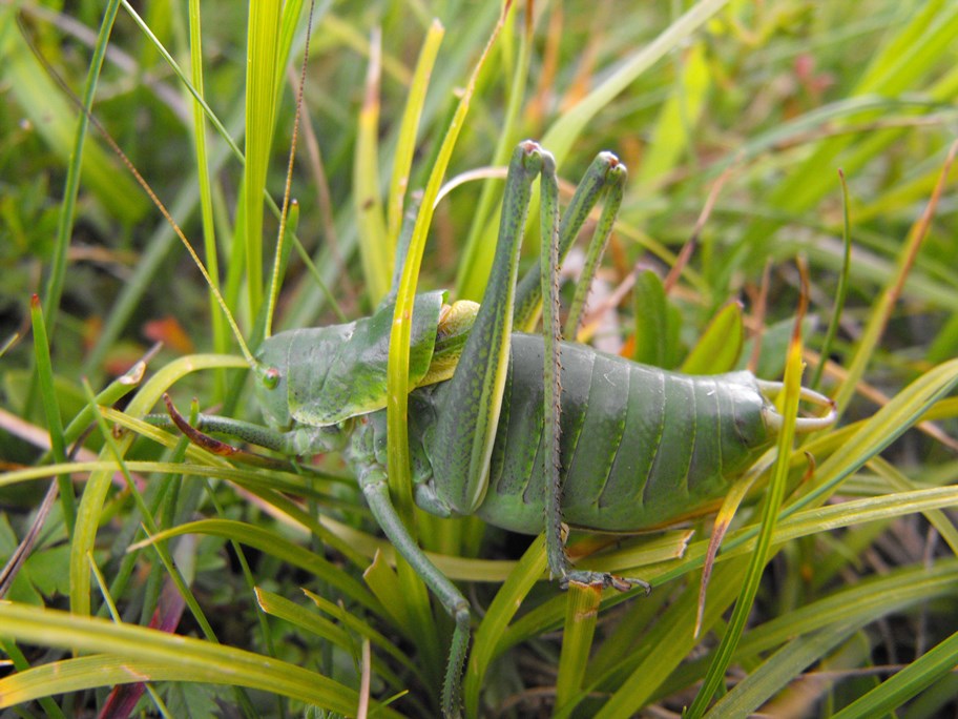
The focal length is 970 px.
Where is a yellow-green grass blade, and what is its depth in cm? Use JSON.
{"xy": [370, 186], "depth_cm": 8.2}
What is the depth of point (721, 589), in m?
0.06
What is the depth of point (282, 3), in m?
0.06
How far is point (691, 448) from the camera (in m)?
0.06
